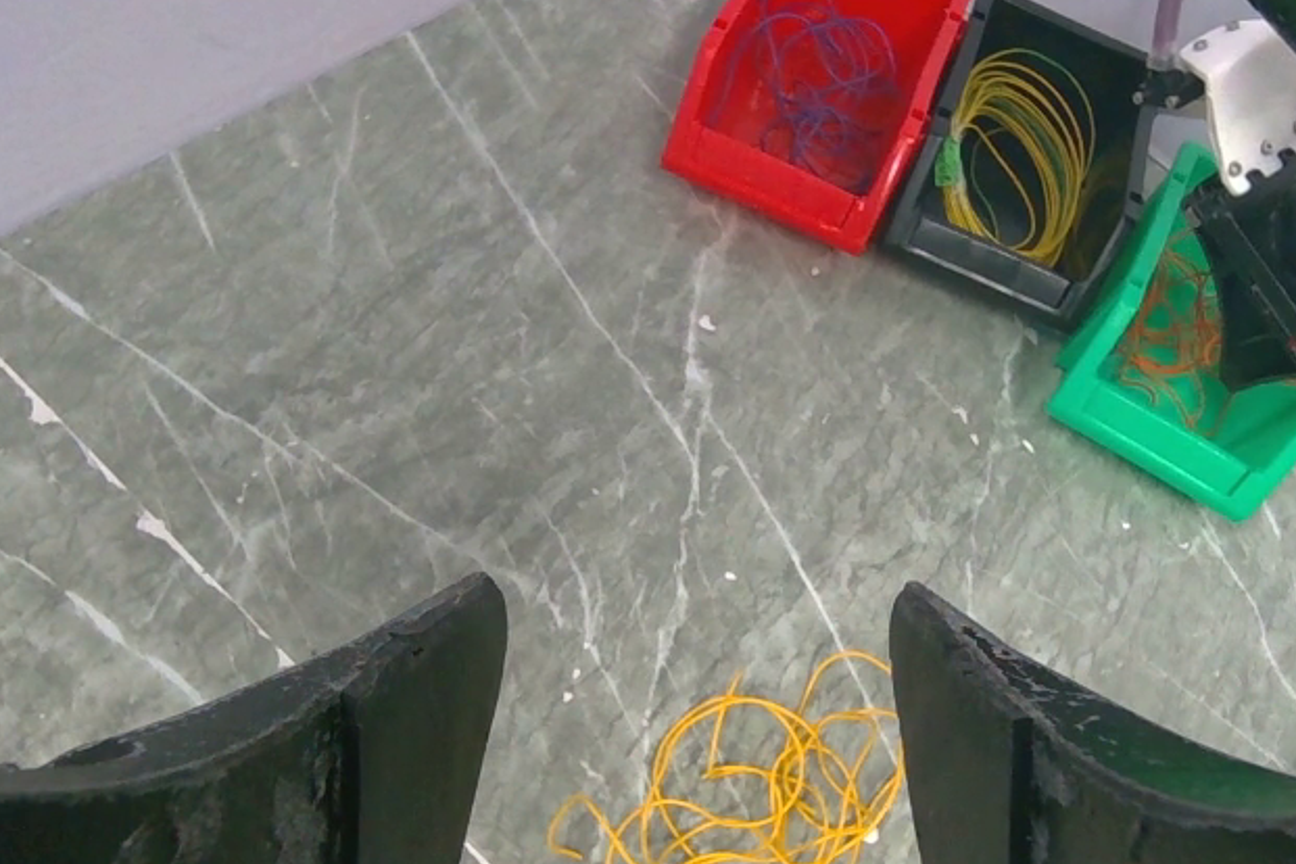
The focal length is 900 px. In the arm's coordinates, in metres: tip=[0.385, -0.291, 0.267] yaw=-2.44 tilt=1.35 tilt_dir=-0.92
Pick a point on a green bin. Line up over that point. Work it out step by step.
Green bin: at (1224, 464)
Spot straight below the gripper: (597, 802)
Gap right in the picture ≈ 0.307 m
Gap up in the picture ≈ 0.170 m
Picture right, in the arm's axes = (cos(yaw), sin(yaw)) = (cos(-2.44), sin(-2.44)) = (-0.764, -0.645)
Picture up, in the arm's axes = (-sin(yaw), cos(yaw)) = (0.645, -0.764)
Move = gap right × picture right + gap up × picture up = 0.307 × (-0.764, -0.645) + 0.170 × (0.645, -0.764) = (-0.125, -0.328) m
Target = tip + move = (0.385, -0.291) + (-0.125, -0.328) = (0.260, -0.619) m
Distance to move = √((-0.125)² + (-0.328)²) = 0.351 m
Lined up already (within 0.02 m)? 0.351 ≥ 0.02, so no
